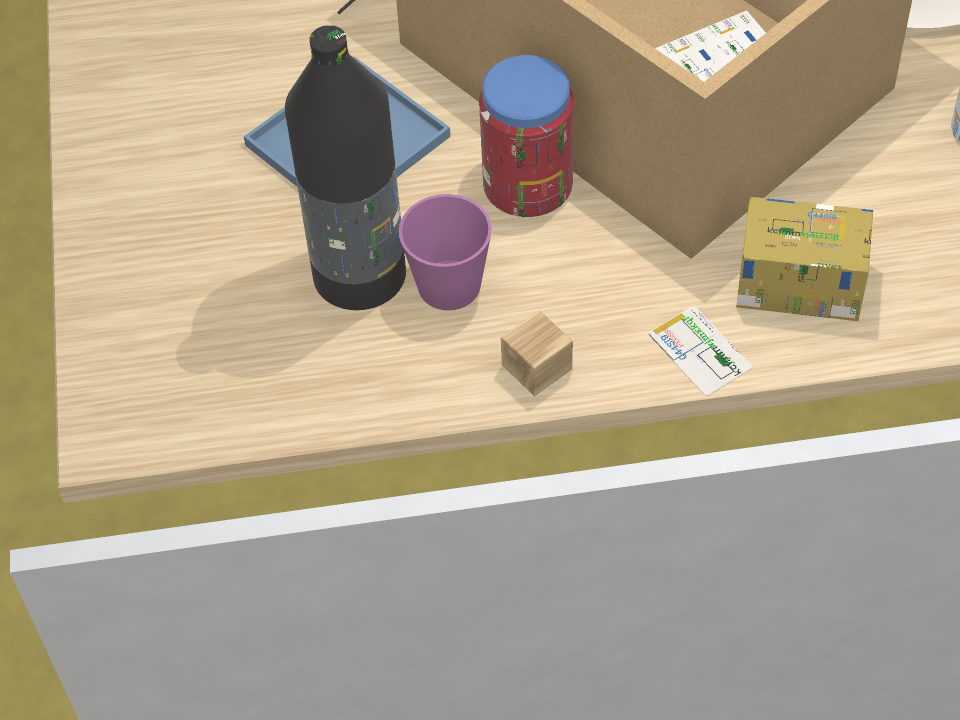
How far does the cup at [446, 242] lie from the point of view of this shot?
a: 1.2 m
b: 1.8 m
b
How far does the bottle at [346, 176] lie from the point of view of this shot?
a: 1.1 m
b: 2.6 m
c: 4.1 m
d: 1.7 m
d
How far does the surface at [356, 118] lie from the point of view of this shot?
a: 1.6 m
b: 2.8 m
a
How far does the jar at [526, 135] lie from the point of view of this shot?
a: 6.4 m
b: 1.8 m
c: 0.9 m
d: 3.4 m
b
How far does the block at [537, 353] lie from the point of view of this shot?
a: 0.8 m
b: 1.7 m
c: 0.4 m
b
How far does the surface at [569, 543] lie from the point of view of this shot?
a: 1.6 m
b: 2.9 m
a
What's the distance to the surface at [82, 59] from the camera position?
a: 0.8 m
b: 2.0 m
c: 1.3 m
d: 0.5 m
b
